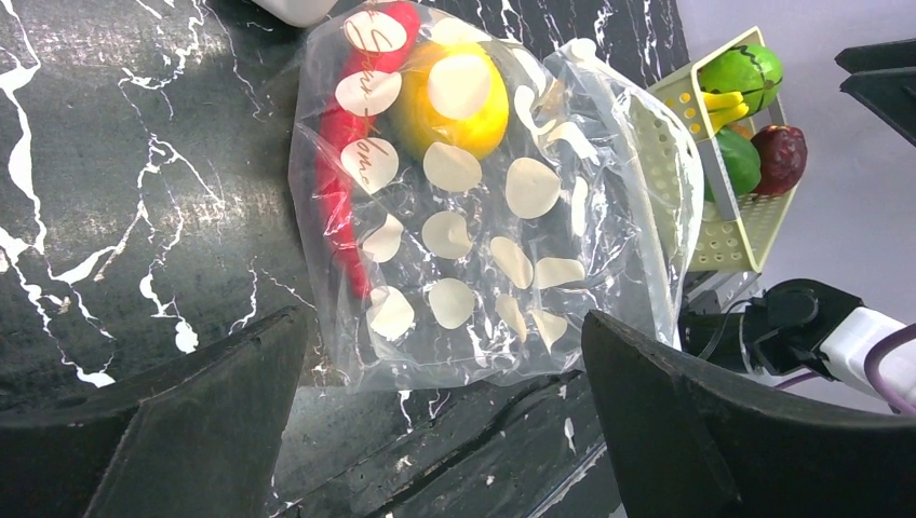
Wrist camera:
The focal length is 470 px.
Let's figure out how wide the yellow-orange fruit is. Reply in plain English.
The yellow-orange fruit is approximately 51 millimeters in width.
Could you estimate how far the yellow-orange fruit is from the camera? Reply in plain English.
The estimated depth of the yellow-orange fruit from the camera is 208 millimeters.
Need depth of the red chili from the camera. Reply in plain English.
The red chili is at a depth of 213 millimeters.
